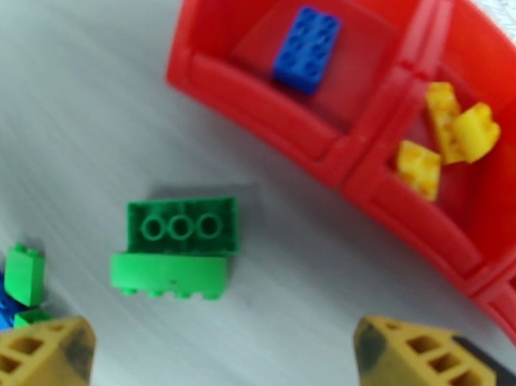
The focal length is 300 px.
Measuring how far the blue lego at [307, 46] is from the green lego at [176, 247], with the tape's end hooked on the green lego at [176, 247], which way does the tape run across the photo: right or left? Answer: right
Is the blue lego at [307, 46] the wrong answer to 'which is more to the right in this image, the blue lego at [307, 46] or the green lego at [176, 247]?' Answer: no
